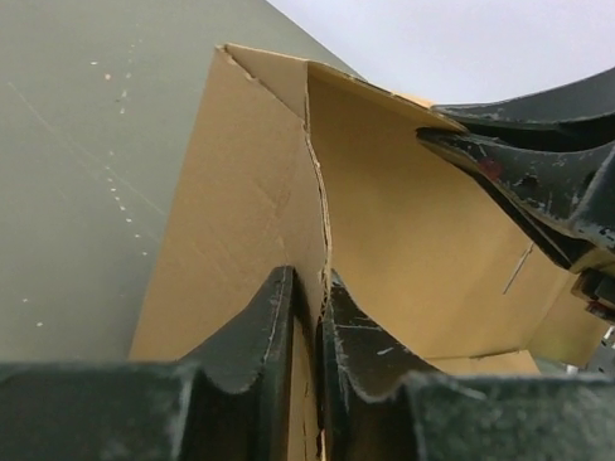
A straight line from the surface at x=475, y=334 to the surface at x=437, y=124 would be 22.7 cm long.
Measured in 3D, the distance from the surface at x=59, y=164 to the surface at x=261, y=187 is 23.5 cm.
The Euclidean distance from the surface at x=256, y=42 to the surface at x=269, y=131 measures 45.9 cm.
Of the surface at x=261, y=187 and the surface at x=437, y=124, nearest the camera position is the surface at x=261, y=187.
